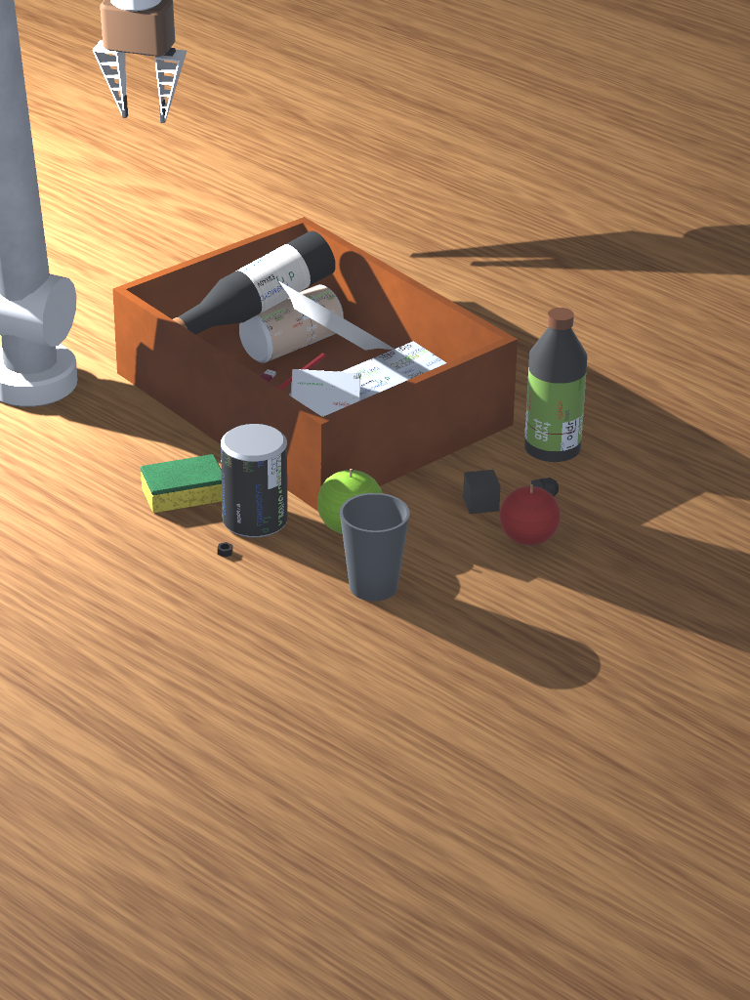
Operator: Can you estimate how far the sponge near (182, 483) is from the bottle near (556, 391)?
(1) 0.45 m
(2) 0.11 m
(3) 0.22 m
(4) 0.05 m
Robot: (1)
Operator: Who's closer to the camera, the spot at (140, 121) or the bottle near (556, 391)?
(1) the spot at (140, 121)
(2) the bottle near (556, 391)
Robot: (2)
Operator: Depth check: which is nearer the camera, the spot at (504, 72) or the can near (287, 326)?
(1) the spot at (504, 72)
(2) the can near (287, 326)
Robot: (2)
